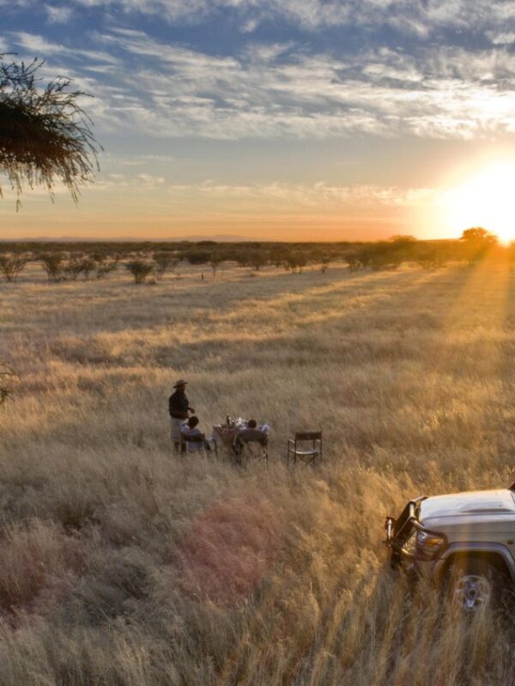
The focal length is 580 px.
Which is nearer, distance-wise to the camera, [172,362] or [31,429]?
[31,429]

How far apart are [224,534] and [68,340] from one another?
1651 cm

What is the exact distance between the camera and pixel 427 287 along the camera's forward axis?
45.2 meters

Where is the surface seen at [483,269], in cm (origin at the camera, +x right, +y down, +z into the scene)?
(2832, -919, 7219)

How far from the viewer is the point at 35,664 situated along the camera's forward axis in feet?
14.0

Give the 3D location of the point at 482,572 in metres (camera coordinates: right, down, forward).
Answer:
(1.90, 1.94, 4.87)

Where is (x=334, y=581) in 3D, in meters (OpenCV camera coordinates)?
(0.70, 2.19, 5.29)

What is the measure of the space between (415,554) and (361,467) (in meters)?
3.46

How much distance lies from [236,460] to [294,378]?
20.6 ft

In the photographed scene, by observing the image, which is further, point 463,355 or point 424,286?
point 424,286

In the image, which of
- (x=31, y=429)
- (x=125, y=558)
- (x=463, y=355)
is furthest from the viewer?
(x=463, y=355)

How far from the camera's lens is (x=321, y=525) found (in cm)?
644

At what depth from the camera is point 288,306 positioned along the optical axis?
32.1 meters

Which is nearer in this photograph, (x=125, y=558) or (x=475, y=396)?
(x=125, y=558)

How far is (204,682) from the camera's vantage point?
4117 millimetres

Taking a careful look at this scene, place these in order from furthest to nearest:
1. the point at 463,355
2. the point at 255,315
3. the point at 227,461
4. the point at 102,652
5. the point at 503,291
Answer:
the point at 503,291
the point at 255,315
the point at 463,355
the point at 227,461
the point at 102,652

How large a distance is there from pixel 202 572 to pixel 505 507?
289 cm

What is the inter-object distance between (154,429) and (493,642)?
7.78 meters

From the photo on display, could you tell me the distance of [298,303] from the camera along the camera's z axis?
33906 millimetres

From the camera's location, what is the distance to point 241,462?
905 centimetres

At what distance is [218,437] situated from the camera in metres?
9.91

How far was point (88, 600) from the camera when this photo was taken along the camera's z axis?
17.7 feet

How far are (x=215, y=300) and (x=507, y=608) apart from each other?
31.7 m
